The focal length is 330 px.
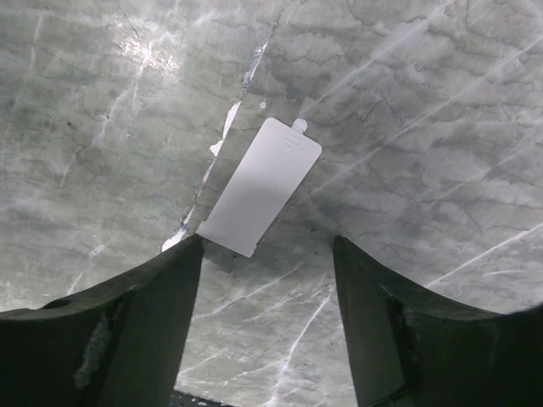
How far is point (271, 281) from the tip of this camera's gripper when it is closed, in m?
0.025

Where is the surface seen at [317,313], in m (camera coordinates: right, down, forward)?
(0.021, 0.059, 0.176)

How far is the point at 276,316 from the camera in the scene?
177 mm

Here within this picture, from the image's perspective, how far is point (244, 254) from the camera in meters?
0.155

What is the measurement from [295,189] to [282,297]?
63 mm

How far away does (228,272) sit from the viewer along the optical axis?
16.1 cm

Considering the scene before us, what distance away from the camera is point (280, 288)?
6.54 inches

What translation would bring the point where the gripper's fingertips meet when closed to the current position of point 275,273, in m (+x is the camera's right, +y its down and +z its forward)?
(0.004, 0.016, 0.012)

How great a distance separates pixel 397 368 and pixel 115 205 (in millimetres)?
123

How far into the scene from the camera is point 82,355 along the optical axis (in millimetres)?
61

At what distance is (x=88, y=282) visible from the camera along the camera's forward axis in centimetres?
16.6

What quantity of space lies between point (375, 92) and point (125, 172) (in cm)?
10.0

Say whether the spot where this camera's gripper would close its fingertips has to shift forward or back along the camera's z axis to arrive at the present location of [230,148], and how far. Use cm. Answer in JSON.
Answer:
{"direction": "back", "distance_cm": 2.2}

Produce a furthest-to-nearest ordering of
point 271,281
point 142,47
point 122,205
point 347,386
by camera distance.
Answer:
point 347,386, point 271,281, point 122,205, point 142,47

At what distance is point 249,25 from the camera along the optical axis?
10.5 centimetres

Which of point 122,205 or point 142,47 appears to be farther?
point 122,205

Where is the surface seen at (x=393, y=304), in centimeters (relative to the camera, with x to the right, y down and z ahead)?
(2.6, 2.3, 7.5)

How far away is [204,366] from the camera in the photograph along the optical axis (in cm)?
20.2

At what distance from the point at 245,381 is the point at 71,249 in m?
0.132

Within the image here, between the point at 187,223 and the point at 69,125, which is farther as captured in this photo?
the point at 187,223

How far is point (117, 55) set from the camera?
0.361 feet

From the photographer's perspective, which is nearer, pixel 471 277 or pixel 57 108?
pixel 57 108

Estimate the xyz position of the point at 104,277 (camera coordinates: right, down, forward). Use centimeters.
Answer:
(-8.6, 3.8, 16.4)

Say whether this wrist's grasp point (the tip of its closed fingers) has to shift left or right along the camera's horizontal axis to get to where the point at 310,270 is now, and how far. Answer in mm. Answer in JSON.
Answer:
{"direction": "right", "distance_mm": 21}

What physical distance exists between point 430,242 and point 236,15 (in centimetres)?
12.1

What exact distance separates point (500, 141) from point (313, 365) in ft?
0.513

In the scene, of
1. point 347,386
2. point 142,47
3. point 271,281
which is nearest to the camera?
point 142,47
